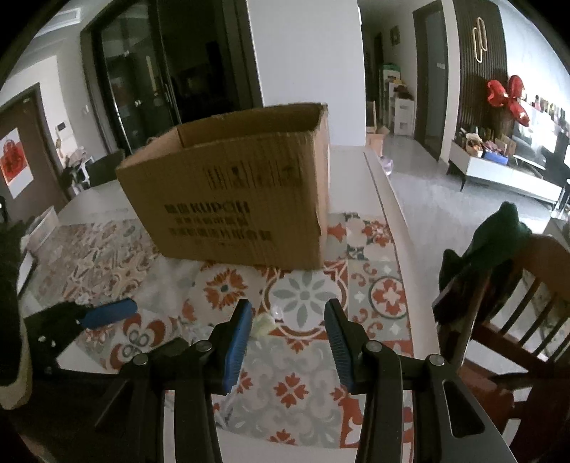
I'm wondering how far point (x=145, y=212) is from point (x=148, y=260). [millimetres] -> 101 mm
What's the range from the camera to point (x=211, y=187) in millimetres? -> 179 mm
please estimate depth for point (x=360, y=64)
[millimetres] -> 841 mm
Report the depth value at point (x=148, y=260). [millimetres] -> 291 mm
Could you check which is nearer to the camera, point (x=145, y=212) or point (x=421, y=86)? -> Point (x=145, y=212)
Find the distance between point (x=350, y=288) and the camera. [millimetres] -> 219 mm
